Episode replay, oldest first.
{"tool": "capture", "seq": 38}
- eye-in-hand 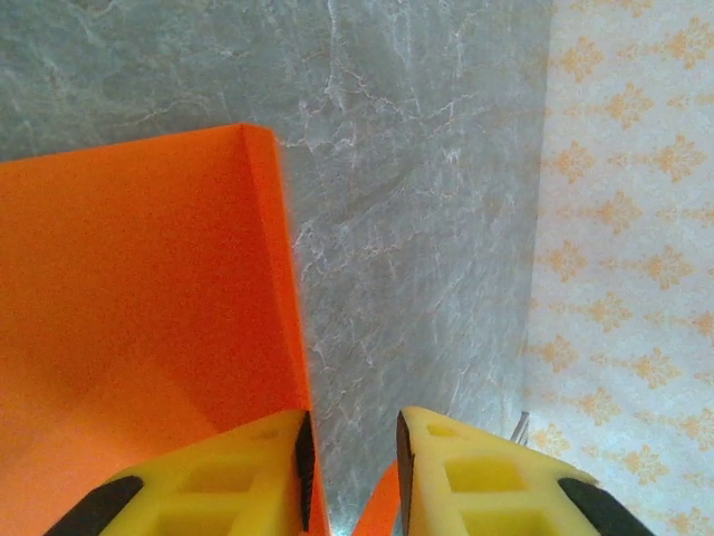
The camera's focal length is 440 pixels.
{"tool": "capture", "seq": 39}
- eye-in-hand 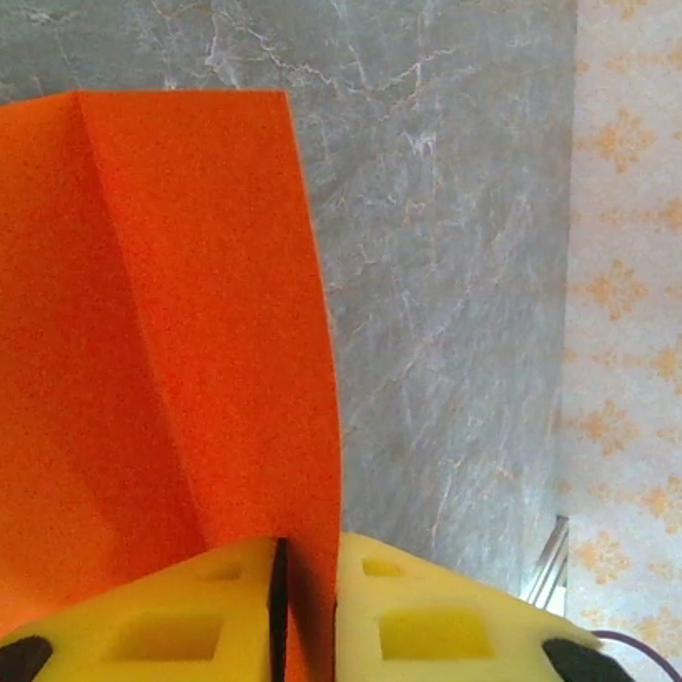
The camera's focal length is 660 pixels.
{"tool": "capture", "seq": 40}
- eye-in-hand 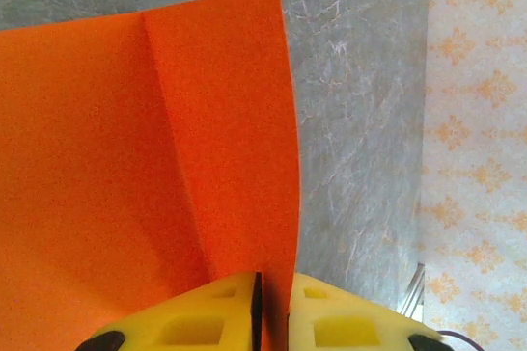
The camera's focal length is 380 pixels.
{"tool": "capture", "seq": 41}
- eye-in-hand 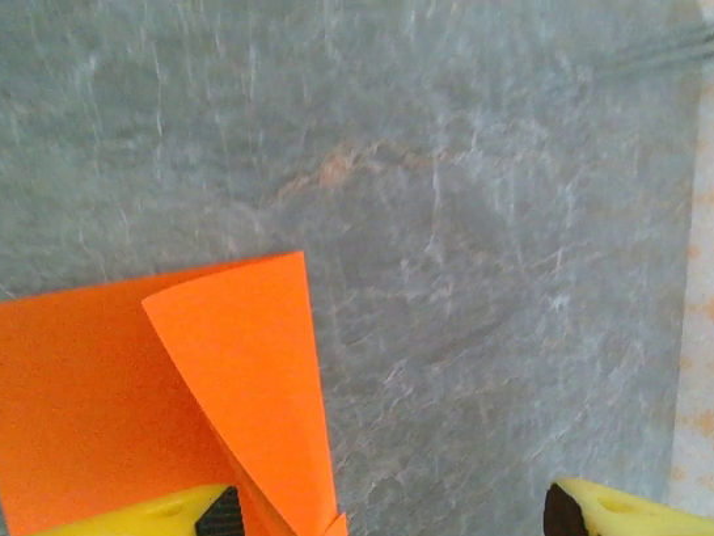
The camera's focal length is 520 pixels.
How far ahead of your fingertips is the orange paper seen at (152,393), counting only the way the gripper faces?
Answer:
4.5 centimetres.
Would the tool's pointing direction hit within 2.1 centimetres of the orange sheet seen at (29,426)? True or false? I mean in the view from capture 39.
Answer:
False.
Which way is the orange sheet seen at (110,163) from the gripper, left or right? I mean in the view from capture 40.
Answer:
Left.
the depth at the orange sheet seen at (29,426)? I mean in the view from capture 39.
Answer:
12.1 centimetres.
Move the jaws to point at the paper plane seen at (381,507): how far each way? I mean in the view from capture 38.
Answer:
Right: 1.4 centimetres; down: 15.4 centimetres.
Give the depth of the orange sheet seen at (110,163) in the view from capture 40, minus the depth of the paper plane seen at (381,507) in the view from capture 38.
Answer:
-12.4 centimetres.
